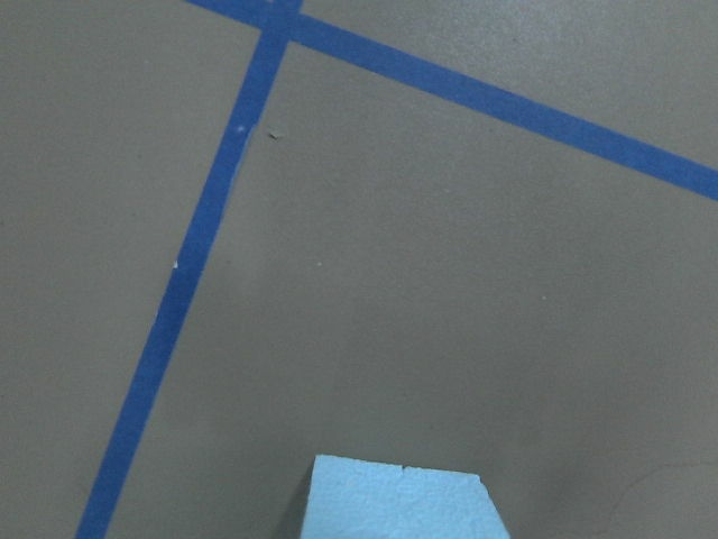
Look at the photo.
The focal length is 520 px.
Input: What distance separates the spot at (445, 425) from the camera?
Output: The photo places the spot at (445, 425) at a depth of 0.187 meters.
Input: What distance separates the spot at (28, 94) from the camera?
Output: The photo places the spot at (28, 94) at a depth of 0.180 meters.
Input: What distance separates the spot at (486, 416) from the camera?
Output: The photo places the spot at (486, 416) at a depth of 0.187 meters.
Input: What distance separates the spot at (385, 181) from the camera?
Output: The photo places the spot at (385, 181) at a depth of 0.183 meters.
